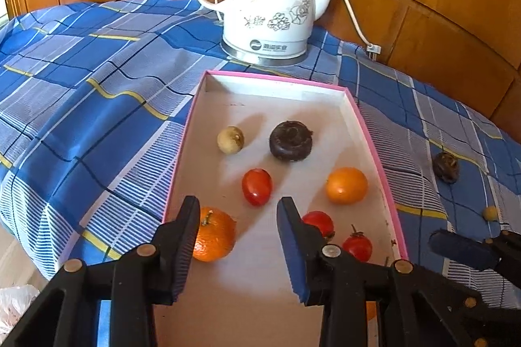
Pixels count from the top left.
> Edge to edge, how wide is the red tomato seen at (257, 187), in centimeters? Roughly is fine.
Maybe 3 cm.
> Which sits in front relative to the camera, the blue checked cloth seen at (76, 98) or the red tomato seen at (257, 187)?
Closer: the red tomato
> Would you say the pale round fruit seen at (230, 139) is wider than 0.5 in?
Yes
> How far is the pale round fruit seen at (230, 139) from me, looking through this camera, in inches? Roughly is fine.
Looks like 9 in.
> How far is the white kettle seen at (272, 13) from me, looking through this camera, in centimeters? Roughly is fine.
It's roughly 32 cm from the lens.
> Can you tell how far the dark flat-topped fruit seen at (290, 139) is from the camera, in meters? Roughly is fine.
The depth is 0.23 m.
